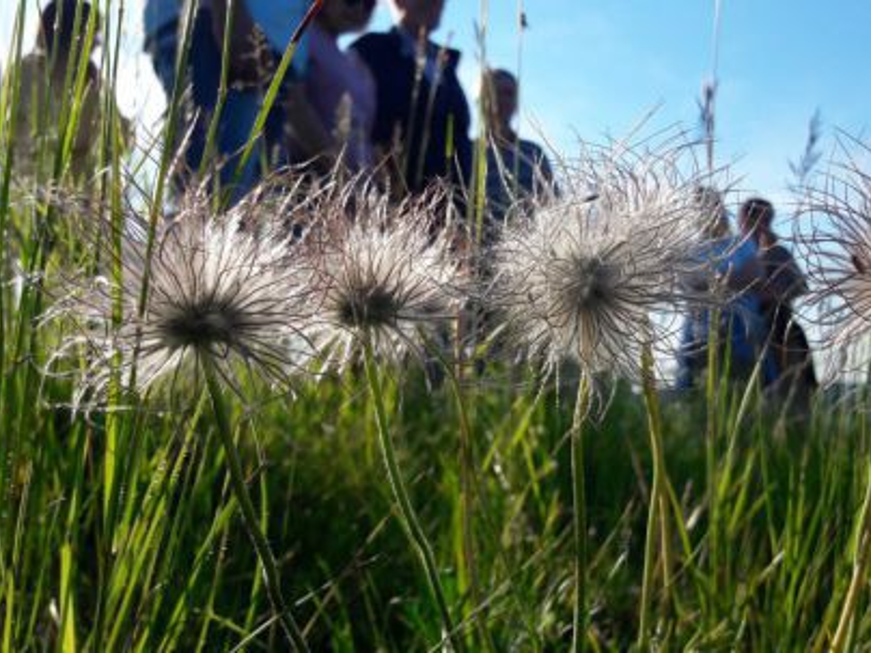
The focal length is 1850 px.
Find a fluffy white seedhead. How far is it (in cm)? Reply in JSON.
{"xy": [186, 304], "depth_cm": 42.7}
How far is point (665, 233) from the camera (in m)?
0.467
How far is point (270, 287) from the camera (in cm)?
43.7
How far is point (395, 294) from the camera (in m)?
0.469
